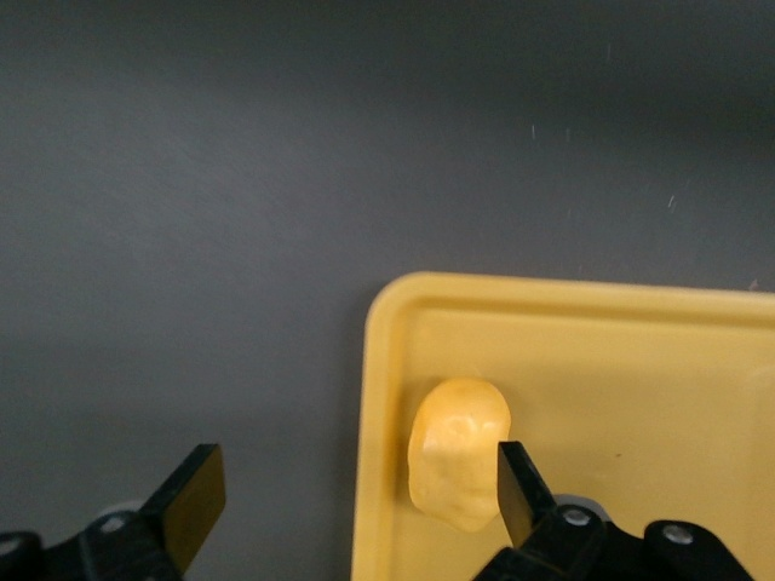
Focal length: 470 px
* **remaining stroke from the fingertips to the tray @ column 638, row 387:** 16.0 cm
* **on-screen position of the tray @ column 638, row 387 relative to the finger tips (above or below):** Above
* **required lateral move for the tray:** Right
